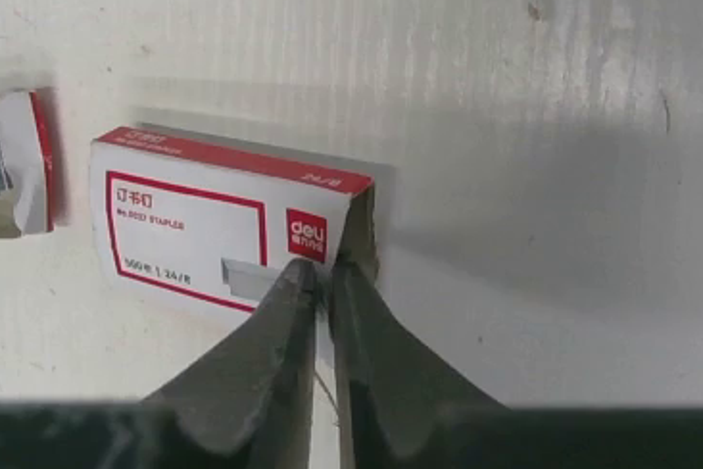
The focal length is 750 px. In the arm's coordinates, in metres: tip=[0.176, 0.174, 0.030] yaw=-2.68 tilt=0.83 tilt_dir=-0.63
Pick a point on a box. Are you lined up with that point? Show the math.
Box: pixel (194, 227)
Spot straight below the gripper: (357, 259)
Offset right in the picture ≈ -0.033 m
Offset up in the picture ≈ 0.006 m
Picture right, in the arm's axes = (cos(yaw), sin(yaw)) = (cos(-2.68), sin(-2.68)) = (-0.895, -0.445)
Picture up, in the arm's axes = (-sin(yaw), cos(yaw)) = (0.445, -0.895)
Move = offset right × picture right + offset up × picture up = -0.033 × (-0.895, -0.445) + 0.006 × (0.445, -0.895) = (0.032, 0.009) m
New position = tip + move = (0.176, 0.174) + (0.032, 0.009) = (0.208, 0.183) m
Distance to move = √(0.032² + 0.009²) = 0.033 m
Lined up (within 0.02 m)? 0.033 ≥ 0.02, so no
